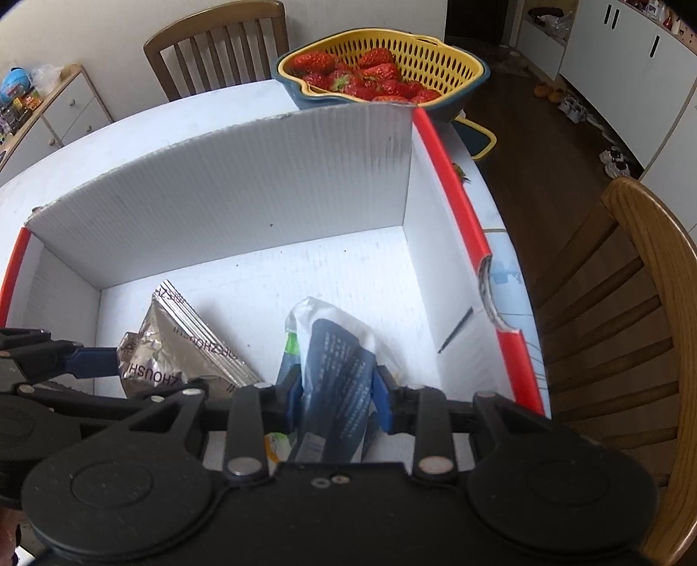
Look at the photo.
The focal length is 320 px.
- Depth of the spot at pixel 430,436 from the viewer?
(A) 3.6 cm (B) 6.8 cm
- (B) 6.8 cm
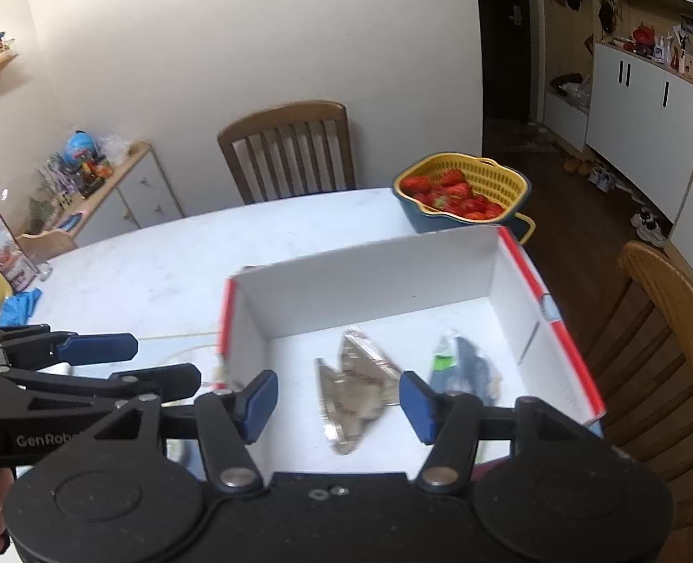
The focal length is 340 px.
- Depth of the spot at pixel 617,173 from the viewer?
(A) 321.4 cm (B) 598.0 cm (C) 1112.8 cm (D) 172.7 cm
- (D) 172.7 cm
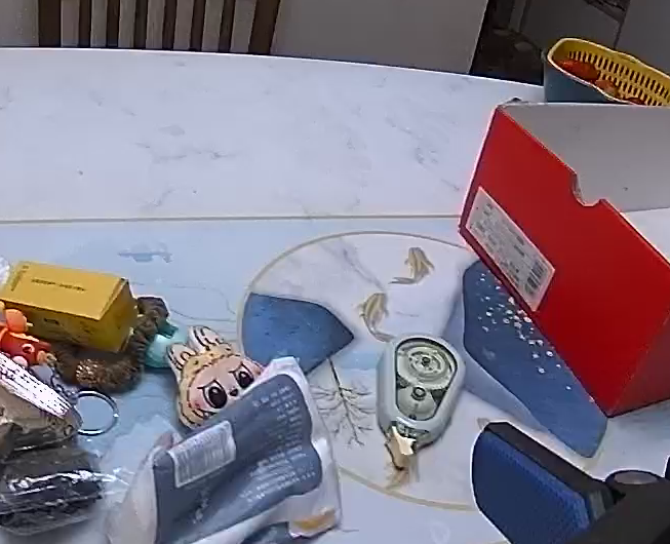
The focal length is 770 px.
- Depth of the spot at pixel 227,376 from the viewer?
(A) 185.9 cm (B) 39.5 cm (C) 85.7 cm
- (B) 39.5 cm
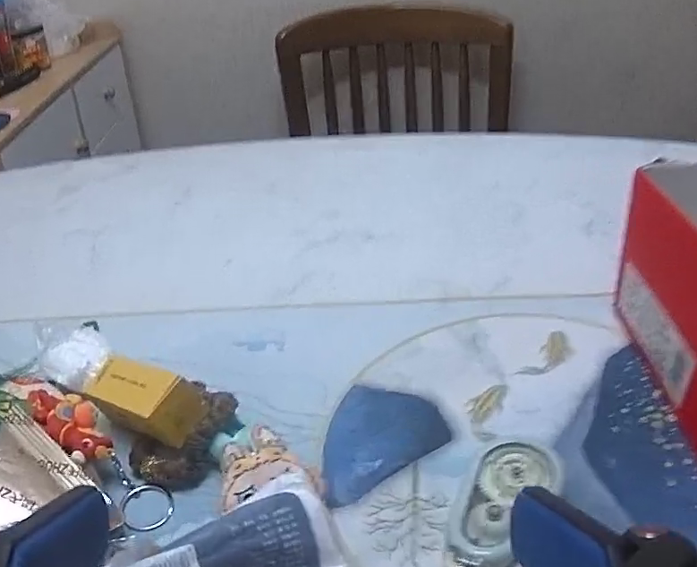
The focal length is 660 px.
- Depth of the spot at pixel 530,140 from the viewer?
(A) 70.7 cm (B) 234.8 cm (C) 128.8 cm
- (A) 70.7 cm
